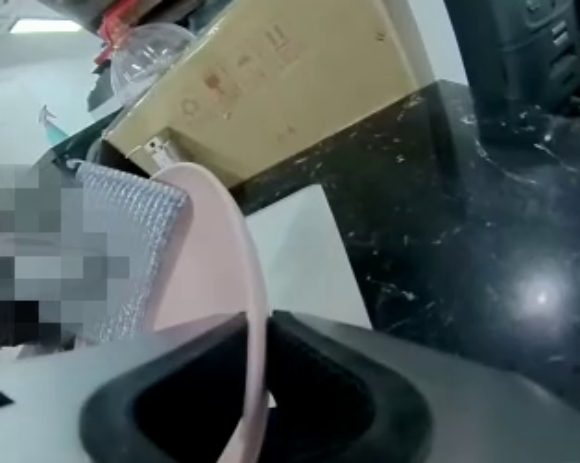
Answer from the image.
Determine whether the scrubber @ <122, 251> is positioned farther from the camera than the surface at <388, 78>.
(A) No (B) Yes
A
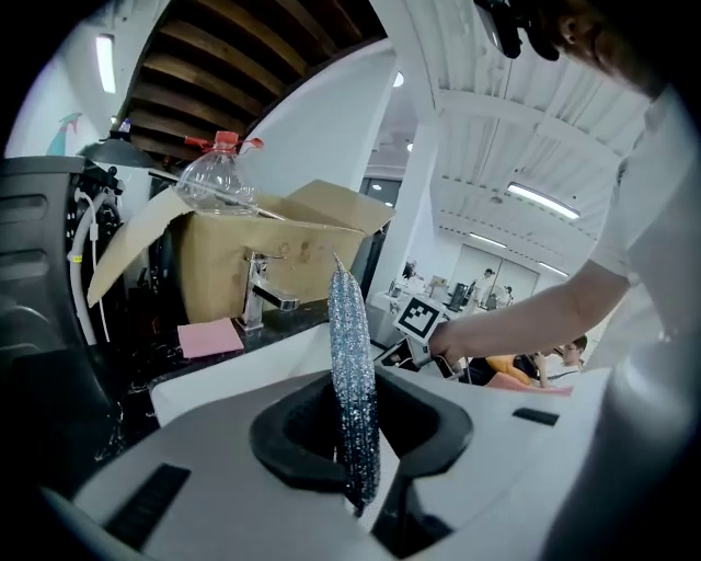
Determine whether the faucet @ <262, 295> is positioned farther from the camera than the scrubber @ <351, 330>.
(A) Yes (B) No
A
